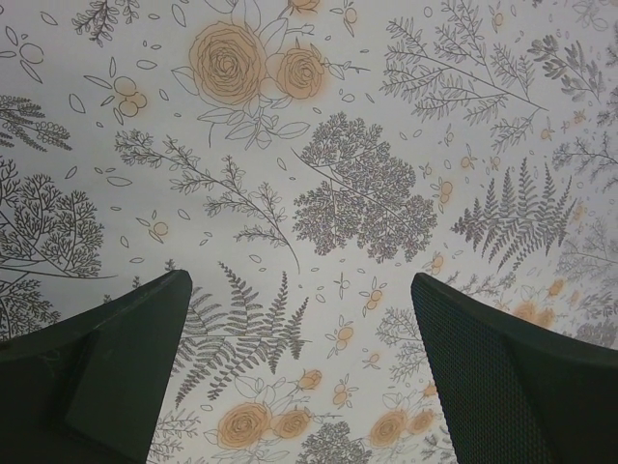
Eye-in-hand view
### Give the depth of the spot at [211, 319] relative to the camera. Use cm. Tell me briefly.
The depth of the spot at [211, 319] is 23 centimeters.

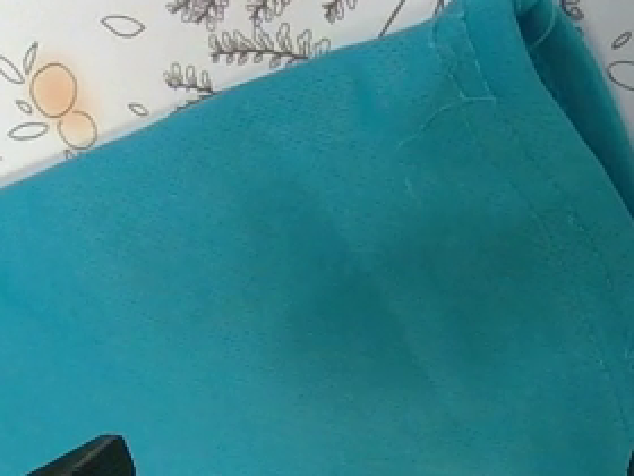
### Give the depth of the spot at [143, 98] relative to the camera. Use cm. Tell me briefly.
The depth of the spot at [143, 98] is 20 centimeters.

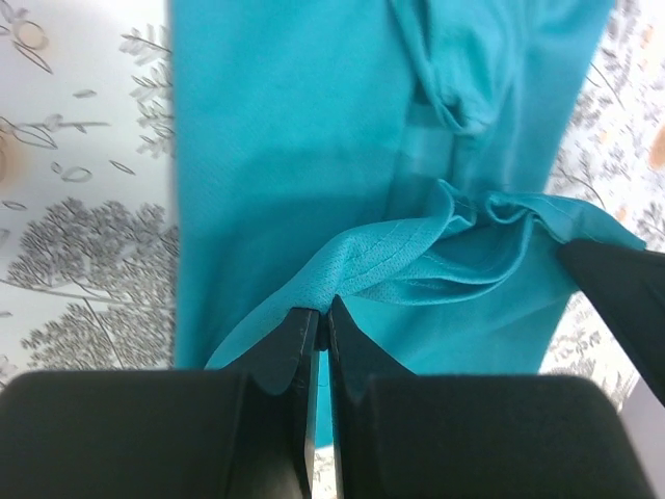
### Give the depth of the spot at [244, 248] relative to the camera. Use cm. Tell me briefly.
The depth of the spot at [244, 248] is 18 centimeters.

